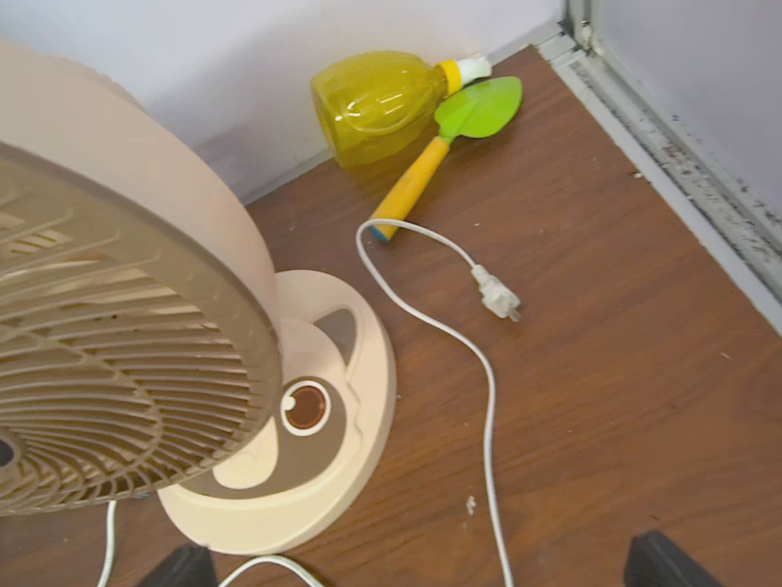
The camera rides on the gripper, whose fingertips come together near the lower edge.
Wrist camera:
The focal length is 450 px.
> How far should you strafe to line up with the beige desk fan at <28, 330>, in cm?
left by 10.8
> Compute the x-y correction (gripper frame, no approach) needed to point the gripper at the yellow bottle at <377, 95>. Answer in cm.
left by 2.1, then up by 6.5
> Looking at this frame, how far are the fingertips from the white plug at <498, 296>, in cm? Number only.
25.7
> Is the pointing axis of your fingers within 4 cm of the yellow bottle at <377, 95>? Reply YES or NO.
NO
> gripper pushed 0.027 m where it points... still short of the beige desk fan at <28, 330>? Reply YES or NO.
YES
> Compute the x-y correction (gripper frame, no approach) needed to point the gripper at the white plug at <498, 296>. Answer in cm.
right by 7.2, then down by 5.5
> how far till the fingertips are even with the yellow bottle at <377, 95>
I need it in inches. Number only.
14.9
